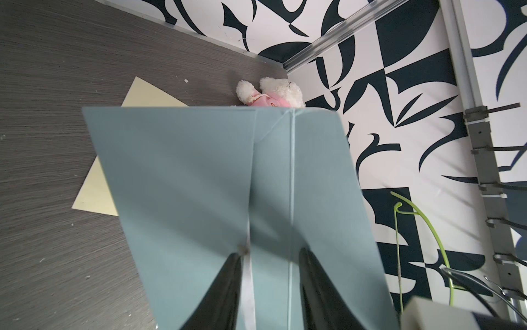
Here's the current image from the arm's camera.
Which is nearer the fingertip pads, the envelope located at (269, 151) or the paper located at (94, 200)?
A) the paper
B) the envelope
B
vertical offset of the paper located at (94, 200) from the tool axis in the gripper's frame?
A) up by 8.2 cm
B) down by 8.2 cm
B
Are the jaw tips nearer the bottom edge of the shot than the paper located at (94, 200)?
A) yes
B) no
A
